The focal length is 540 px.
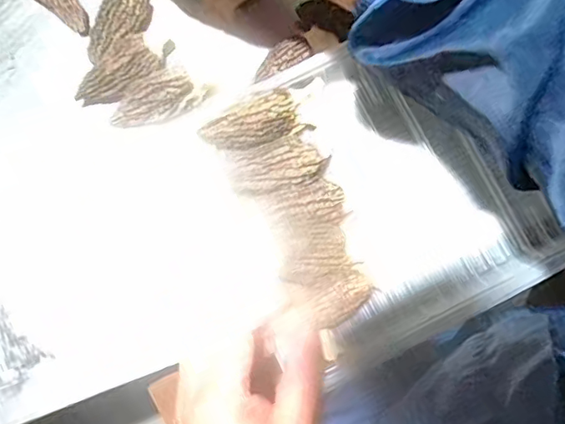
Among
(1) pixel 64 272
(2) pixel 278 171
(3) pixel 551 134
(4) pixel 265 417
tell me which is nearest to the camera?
(3) pixel 551 134

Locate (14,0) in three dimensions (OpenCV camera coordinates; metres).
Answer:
(-0.209, -0.165, 0.427)

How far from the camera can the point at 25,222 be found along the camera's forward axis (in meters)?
0.400

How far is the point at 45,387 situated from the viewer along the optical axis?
37.2 cm

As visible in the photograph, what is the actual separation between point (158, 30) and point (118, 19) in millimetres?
74

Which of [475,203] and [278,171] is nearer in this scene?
[278,171]

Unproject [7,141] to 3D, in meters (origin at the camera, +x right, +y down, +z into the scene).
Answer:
(-0.207, -0.053, 0.411)

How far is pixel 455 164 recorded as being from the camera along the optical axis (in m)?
0.396

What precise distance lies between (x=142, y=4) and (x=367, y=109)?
0.184 meters

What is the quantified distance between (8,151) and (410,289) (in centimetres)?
31.3

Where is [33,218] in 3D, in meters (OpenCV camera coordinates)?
(-0.182, 0.005, 0.400)

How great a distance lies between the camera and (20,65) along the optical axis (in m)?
0.422

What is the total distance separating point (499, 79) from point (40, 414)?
0.352 meters

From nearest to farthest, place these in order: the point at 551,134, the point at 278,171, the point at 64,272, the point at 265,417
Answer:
1. the point at 551,134
2. the point at 265,417
3. the point at 278,171
4. the point at 64,272

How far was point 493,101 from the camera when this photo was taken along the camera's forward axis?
263 millimetres

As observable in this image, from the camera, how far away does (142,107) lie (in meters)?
0.391

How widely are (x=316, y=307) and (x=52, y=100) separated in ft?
0.839

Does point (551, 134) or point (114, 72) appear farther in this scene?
point (114, 72)

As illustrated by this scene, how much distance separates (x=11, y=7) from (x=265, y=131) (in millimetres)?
235

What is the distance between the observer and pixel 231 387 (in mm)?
283

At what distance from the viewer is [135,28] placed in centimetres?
40.1

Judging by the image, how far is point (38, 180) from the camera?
1.328 ft

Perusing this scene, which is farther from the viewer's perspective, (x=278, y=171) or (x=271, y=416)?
(x=278, y=171)
